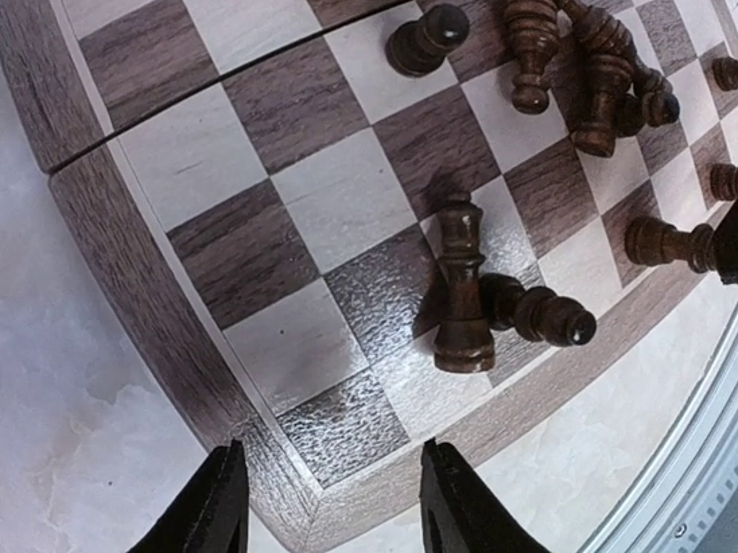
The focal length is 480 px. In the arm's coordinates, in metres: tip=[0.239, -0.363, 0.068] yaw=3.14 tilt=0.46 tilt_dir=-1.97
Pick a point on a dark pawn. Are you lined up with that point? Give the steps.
Dark pawn: pixel (543, 316)
Where the gripper would land: (309, 406)
Gap right in the picture ≈ 0.052 m
Gap up in the picture ≈ 0.029 m
Picture right, in the arm's axes = (cos(yaw), sin(yaw)) = (cos(3.14), sin(3.14)) = (-1.000, 0.002)
Picture up, in the arm's axes = (-sin(yaw), cos(yaw)) = (-0.002, -1.000)
Move = gap right · picture right + gap up · picture up = 0.052 · (-1.000, 0.002) + 0.029 · (-0.002, -1.000) = (-0.052, -0.029) m
New position = tip + move = (0.239, -0.363) + (-0.052, -0.029) = (0.187, -0.392) m
Length of the move = √((-0.052)² + (-0.029)²) = 0.060 m
Lined up (within 0.02 m)? 0.060 ≥ 0.02, so no
